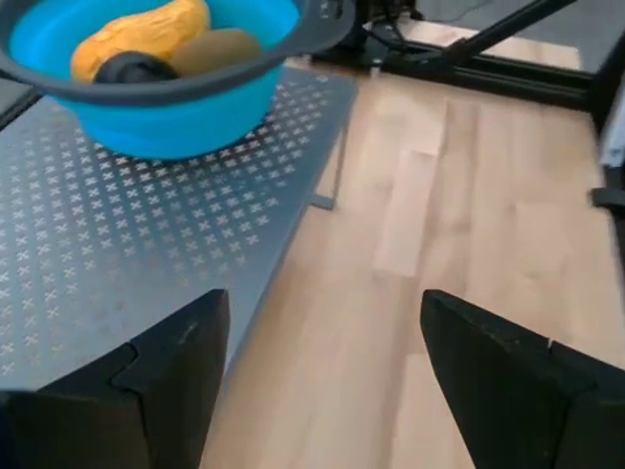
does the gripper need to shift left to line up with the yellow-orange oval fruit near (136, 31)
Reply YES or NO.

YES

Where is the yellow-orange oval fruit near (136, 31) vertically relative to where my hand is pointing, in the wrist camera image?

About 9.0 cm up.

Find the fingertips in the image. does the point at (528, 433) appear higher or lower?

The point at (528, 433) is lower in the image.

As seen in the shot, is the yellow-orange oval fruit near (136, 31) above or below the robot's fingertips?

The yellow-orange oval fruit near (136, 31) appears above the robot's fingertips in the shot.

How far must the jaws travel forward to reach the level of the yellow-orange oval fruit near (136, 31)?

Looks like 21.7 cm.

